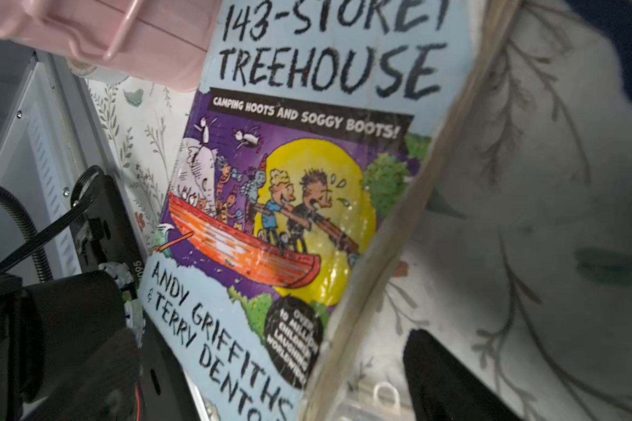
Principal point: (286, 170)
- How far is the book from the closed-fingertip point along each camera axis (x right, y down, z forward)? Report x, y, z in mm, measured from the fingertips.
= (31, -93, 19)
